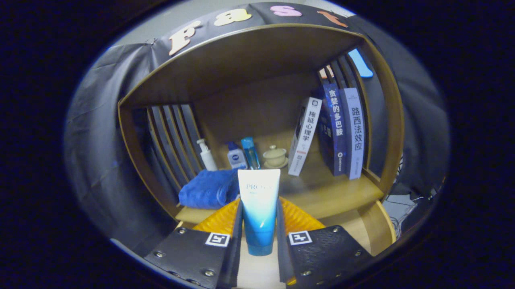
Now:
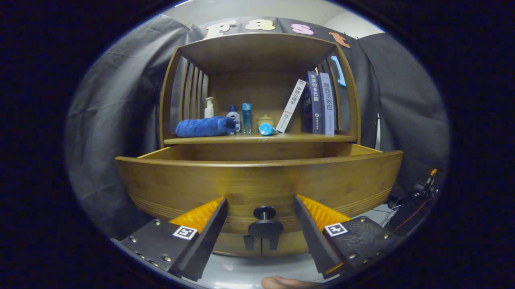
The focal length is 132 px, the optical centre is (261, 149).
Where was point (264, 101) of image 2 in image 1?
[267, 123]
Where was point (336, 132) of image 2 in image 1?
[363, 173]
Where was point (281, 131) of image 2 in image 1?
[296, 174]
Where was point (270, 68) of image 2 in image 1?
[264, 76]
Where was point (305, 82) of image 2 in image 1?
[320, 102]
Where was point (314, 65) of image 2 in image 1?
[325, 62]
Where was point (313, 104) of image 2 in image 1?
[335, 140]
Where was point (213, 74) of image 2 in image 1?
[195, 100]
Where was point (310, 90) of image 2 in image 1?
[329, 117]
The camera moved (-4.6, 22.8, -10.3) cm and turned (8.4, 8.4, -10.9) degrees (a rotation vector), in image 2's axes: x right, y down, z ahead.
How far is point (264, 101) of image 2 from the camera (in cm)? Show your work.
Match in image 1: (267, 123)
Lens distortion: too large to triangulate
Estimated depth ≈ 59.9 cm
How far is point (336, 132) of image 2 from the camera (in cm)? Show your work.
Match in image 1: (363, 173)
Lens distortion: too large to triangulate
Estimated depth ≈ 39.3 cm
